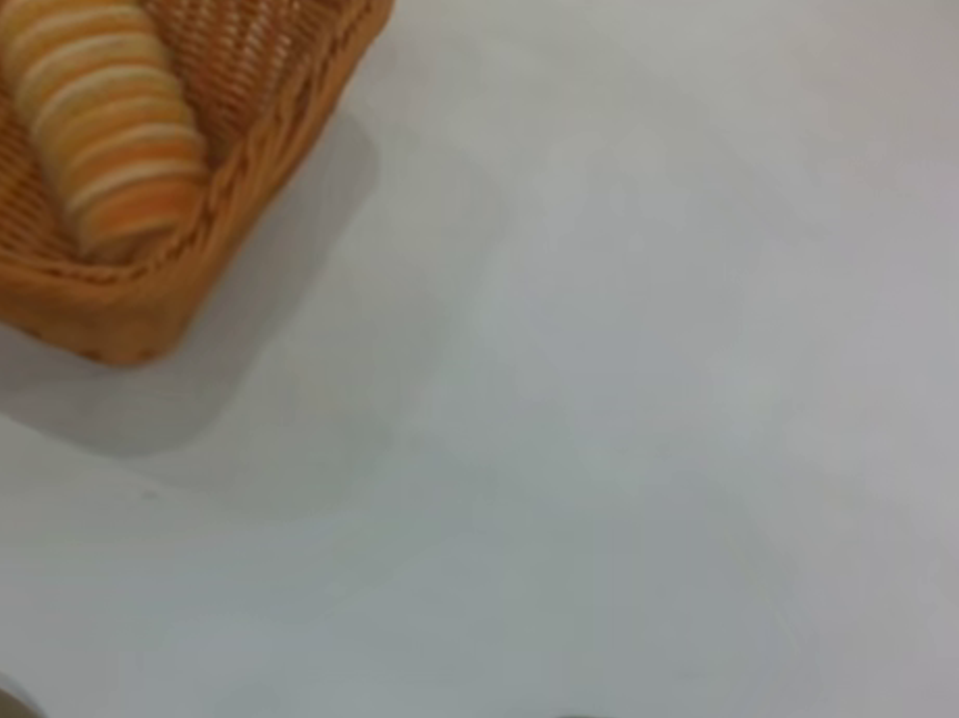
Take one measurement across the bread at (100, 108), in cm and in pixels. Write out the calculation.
Actual size ≈ 6.1 cm
Edges: (29, 138), (175, 77)
Size in pixels = √((175 - 29)² + (138 - 77)²) = 158 px
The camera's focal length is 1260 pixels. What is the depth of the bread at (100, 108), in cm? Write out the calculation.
Depth = focal length × actual size / size in pixels = 1260 × 6.1 / 158 = 48.6 cm
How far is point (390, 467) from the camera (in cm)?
48.3
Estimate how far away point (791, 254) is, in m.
0.545
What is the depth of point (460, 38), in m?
0.593
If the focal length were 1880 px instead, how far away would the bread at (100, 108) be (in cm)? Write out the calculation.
Depth = focal length × actual size / size in pixels = 1880 × 6.1 / 158 = 72.6 cm
